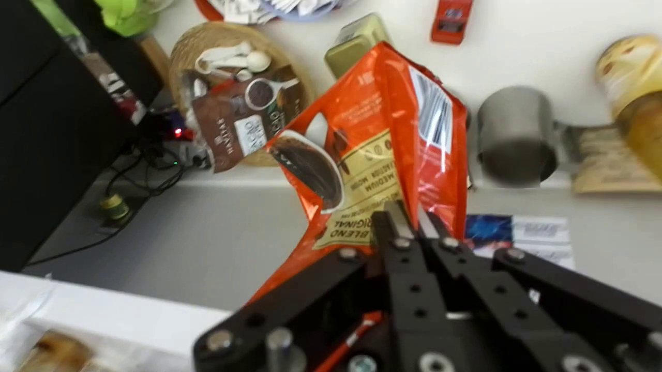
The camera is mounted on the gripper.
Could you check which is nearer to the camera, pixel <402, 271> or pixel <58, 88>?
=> pixel <402, 271>
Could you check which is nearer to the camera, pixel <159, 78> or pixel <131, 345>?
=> pixel <131, 345>
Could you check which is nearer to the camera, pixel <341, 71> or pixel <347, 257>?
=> pixel <347, 257>
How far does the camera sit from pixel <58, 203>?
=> 0.55 metres
